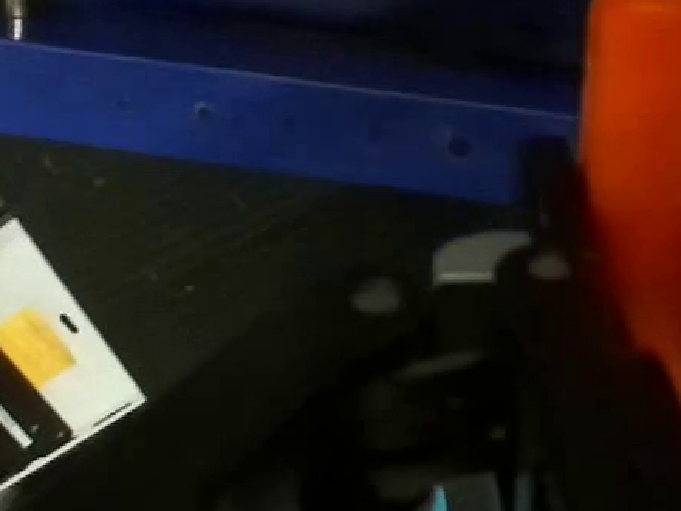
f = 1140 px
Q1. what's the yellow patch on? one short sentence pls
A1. The yellow patch is on the flat white item at the left edge.

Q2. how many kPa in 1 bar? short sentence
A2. 1 bar is 100 kPa.

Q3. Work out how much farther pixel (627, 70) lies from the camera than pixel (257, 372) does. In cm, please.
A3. 3.3 centimetres

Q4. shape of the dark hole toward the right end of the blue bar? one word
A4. Round

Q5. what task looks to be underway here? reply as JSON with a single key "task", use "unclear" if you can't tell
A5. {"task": "unclear"}

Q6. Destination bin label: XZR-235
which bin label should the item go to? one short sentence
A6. The item should go to the bin labelled XZR-235.

